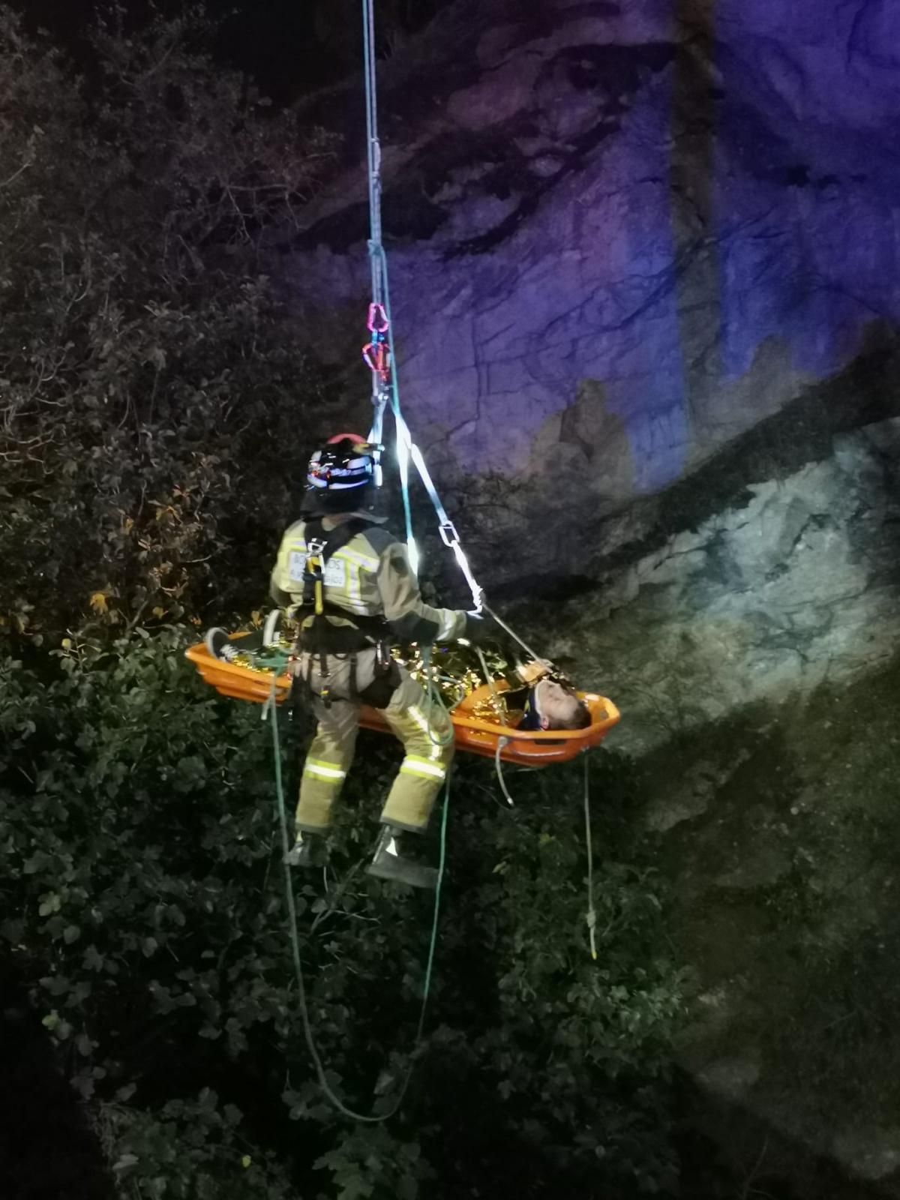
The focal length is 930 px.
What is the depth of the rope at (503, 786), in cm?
404.3
